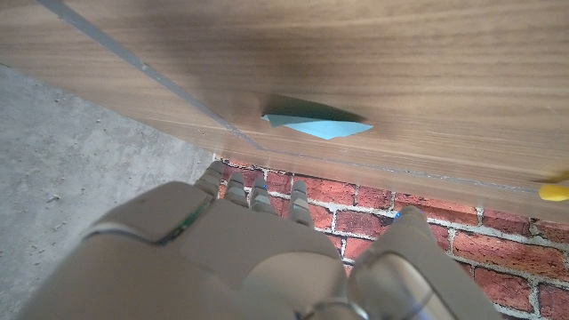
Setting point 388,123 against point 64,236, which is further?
point 64,236

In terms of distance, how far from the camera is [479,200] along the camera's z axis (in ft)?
1.192

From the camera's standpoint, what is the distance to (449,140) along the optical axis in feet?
0.504

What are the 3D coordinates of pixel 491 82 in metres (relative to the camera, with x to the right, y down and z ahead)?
(0.090, -0.035, 0.087)

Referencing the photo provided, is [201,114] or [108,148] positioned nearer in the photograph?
[201,114]

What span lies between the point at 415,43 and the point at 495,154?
14.6cm

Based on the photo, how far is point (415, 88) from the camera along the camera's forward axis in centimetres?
10.2

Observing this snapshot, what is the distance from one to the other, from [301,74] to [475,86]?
0.083 meters

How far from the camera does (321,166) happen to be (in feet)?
1.262

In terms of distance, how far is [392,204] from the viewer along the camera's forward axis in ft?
1.755

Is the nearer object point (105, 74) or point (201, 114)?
point (105, 74)

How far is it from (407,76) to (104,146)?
0.413 m

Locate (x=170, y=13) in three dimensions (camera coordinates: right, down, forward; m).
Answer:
(-0.054, -0.064, 0.090)

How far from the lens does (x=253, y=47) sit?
0.325 ft

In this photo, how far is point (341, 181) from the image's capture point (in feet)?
1.842

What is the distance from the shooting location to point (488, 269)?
1.422 ft

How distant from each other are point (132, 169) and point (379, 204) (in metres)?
0.571

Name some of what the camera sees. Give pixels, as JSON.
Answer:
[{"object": "note", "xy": [316, 124]}]
